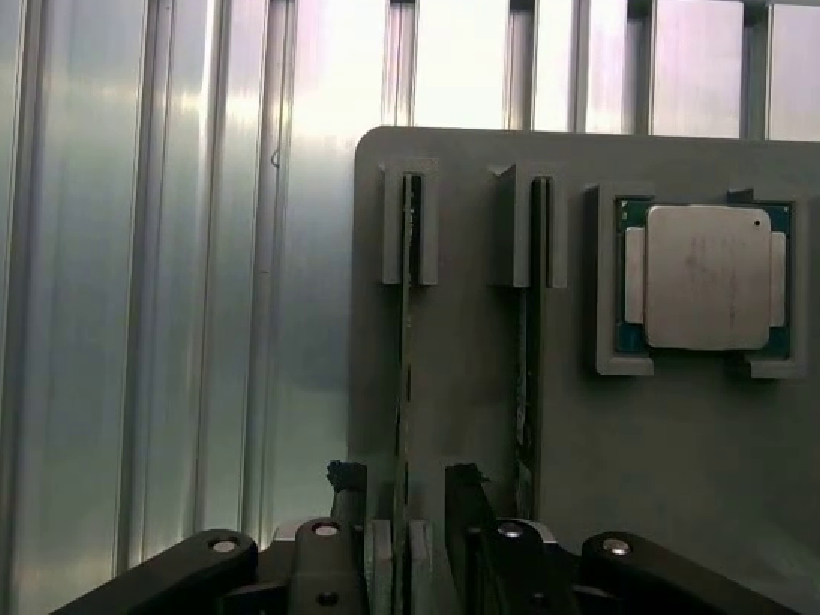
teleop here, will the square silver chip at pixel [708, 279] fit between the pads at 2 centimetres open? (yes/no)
No.
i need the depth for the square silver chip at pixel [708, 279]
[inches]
6.8 inches.
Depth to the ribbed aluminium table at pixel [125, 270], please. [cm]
19.1 centimetres.
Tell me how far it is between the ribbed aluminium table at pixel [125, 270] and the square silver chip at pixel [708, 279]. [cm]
18.1 centimetres.
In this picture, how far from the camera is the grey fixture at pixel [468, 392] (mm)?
184 millimetres.
